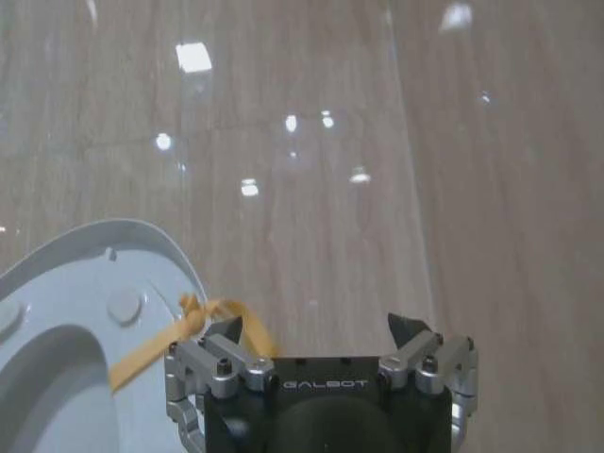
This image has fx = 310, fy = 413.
Q1. Find the distance between the spot at pixel <496, 177> and the camera.
A1. 340 mm

Q2. what depth is the spot at pixel <152, 399> at
A2. 268 mm

Q3. Depth-wise, which is further back, the spot at pixel <108, 244> or the spot at pixel <245, 134>?
A3. the spot at pixel <245, 134>

